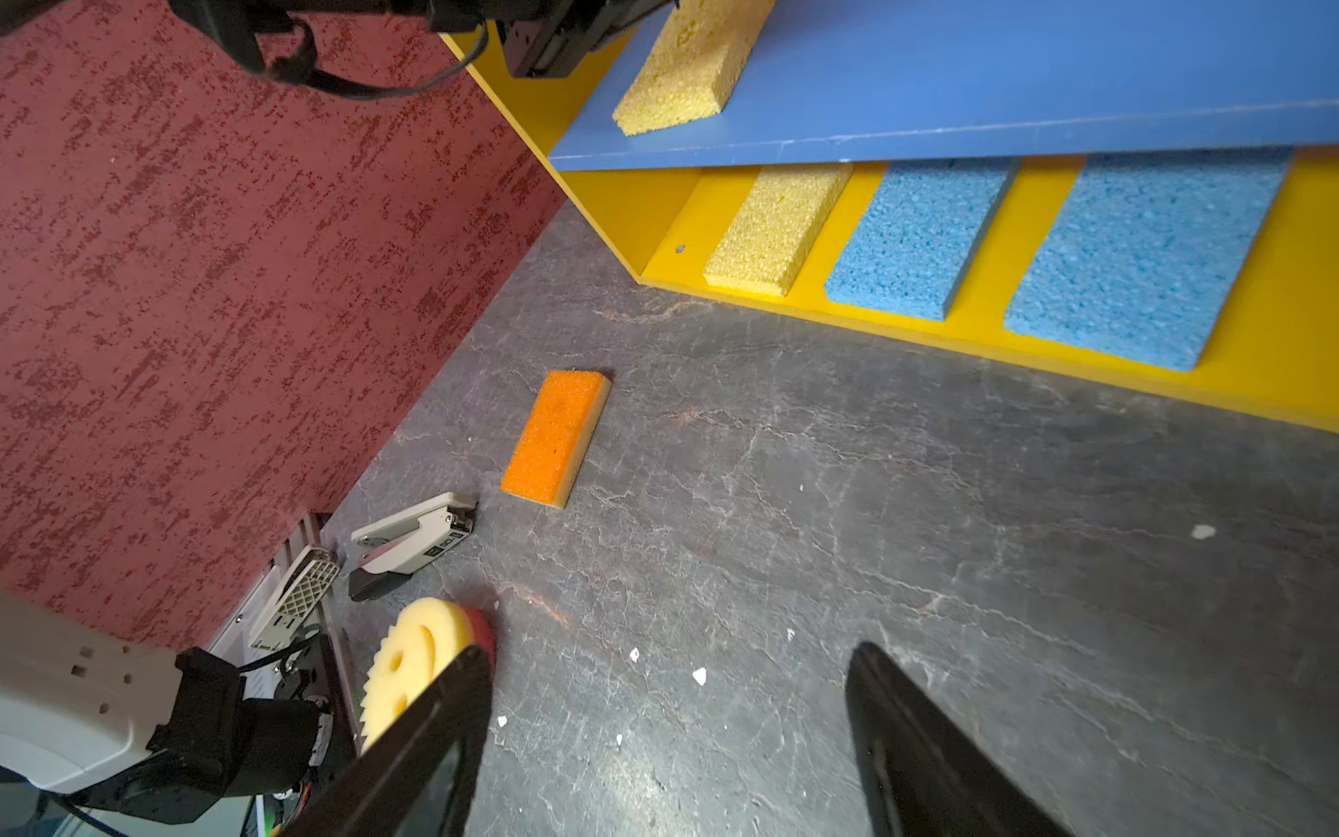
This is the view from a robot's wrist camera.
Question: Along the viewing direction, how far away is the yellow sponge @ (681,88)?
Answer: 10.5 inches or so.

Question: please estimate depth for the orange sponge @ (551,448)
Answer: Roughly 16.0 inches from the viewpoint.

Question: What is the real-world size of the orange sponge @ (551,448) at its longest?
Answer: Maybe 4.5 inches.

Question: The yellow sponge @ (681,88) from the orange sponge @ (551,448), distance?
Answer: Around 10.5 inches.

